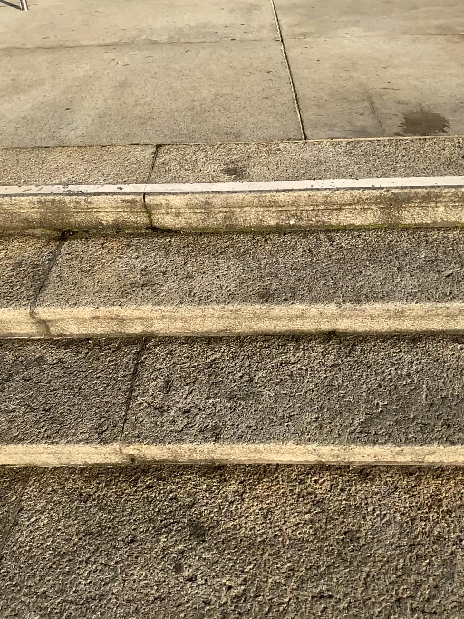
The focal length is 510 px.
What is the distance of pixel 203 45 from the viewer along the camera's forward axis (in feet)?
9.15

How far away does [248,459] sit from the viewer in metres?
1.16

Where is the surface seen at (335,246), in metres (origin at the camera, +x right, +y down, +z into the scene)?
(0.30, -0.16, 1.45)

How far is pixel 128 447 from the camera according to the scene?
3.69ft

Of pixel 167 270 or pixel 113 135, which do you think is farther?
pixel 113 135

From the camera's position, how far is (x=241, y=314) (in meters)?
1.27

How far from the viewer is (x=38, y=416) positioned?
1.19 meters

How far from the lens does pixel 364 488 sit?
3.82 feet

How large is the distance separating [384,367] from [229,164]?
75 centimetres

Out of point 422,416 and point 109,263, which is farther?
point 109,263

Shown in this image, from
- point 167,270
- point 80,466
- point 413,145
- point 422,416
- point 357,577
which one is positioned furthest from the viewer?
point 413,145

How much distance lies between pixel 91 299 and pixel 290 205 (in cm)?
60

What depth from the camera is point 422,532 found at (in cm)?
108

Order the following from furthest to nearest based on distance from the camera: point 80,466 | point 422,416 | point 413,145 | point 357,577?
point 413,145
point 80,466
point 422,416
point 357,577

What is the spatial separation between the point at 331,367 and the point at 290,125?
3.08ft

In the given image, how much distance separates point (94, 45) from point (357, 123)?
1866 millimetres

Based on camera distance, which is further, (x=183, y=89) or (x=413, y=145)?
(x=183, y=89)

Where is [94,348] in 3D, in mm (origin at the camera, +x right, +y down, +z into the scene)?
(-364, 121, 1362)

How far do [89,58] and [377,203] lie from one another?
1970mm

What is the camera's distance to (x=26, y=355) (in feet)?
4.45

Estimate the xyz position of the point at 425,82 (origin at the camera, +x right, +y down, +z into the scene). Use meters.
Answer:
(0.80, -0.91, 2.11)

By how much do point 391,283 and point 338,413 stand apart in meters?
0.38

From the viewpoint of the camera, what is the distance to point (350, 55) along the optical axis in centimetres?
249
